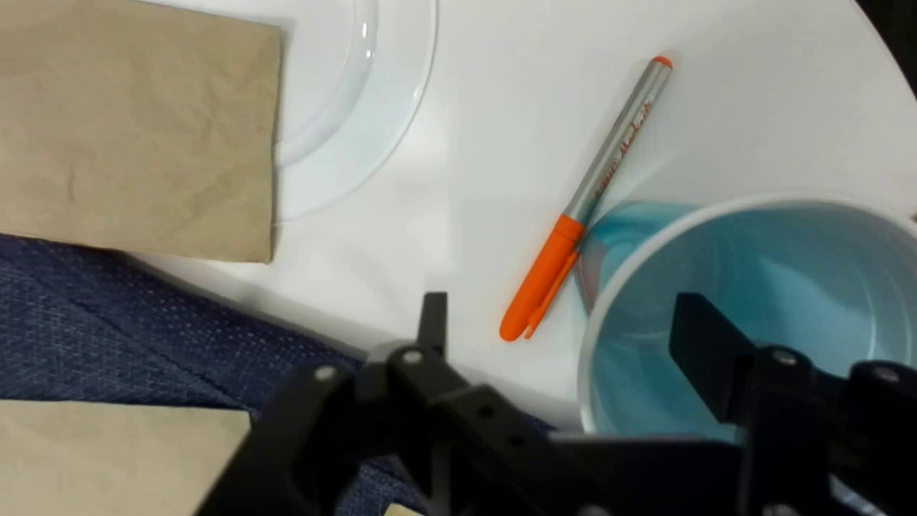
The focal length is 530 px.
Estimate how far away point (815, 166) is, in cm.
23.5
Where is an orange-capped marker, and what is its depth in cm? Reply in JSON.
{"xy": [587, 193], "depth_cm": 23.4}
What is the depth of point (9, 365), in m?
0.266
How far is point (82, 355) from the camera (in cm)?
26.4
